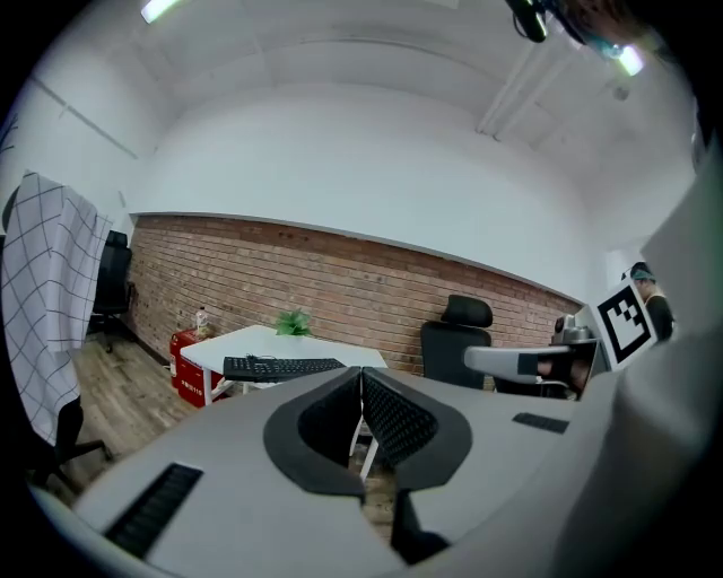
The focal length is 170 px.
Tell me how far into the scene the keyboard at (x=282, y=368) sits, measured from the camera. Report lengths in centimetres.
50.0 cm
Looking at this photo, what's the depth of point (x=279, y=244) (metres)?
1.087 m
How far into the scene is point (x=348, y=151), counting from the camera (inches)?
39.6 in
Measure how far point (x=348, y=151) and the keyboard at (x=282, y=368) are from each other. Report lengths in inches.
52.0 in
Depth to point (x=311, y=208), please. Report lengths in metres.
0.971 m
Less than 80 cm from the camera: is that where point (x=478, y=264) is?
no
